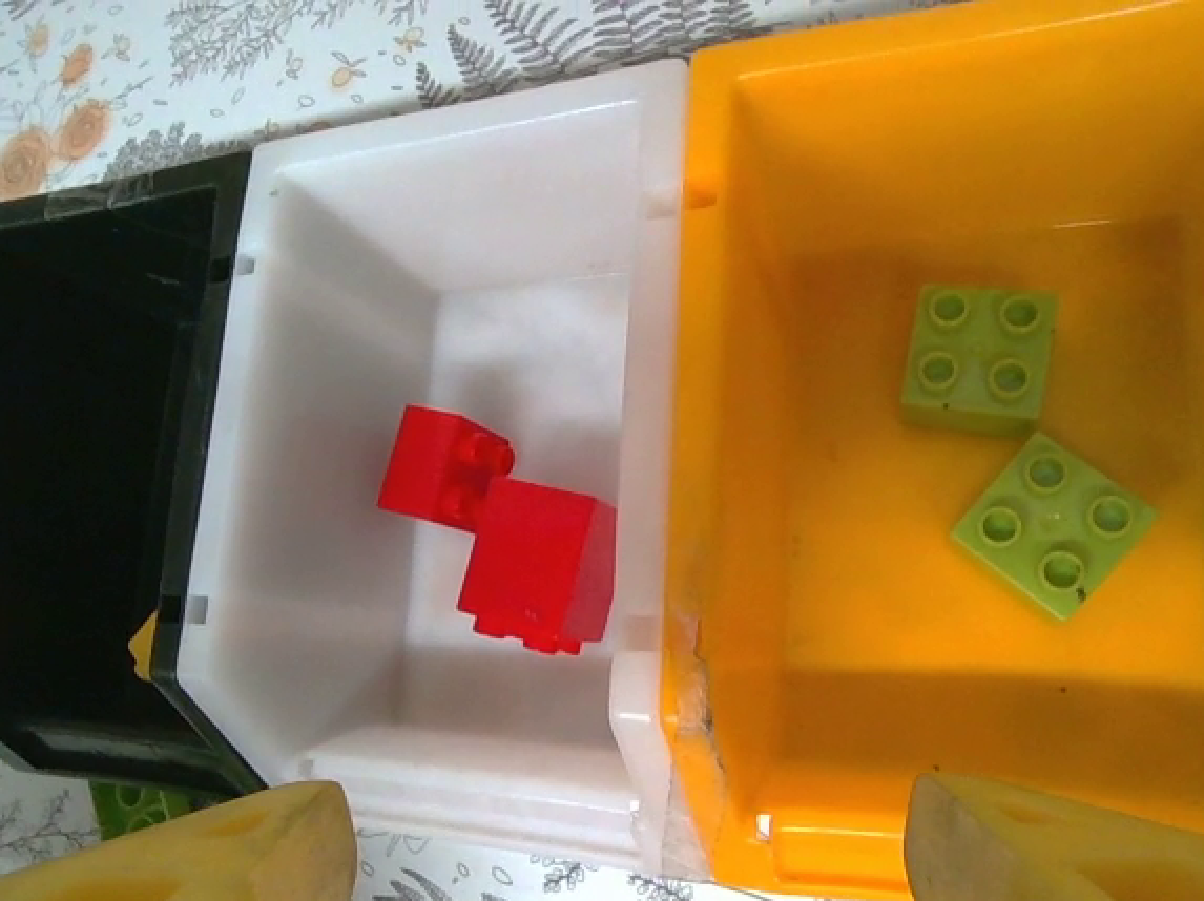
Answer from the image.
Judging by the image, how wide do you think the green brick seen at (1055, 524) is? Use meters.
0.031 m
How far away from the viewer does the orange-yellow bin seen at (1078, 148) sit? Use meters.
0.180 m
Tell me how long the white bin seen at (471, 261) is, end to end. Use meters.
0.182 m
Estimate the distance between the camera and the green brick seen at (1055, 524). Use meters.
0.184 m
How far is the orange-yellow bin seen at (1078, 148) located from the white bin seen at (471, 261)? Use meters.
0.165 m
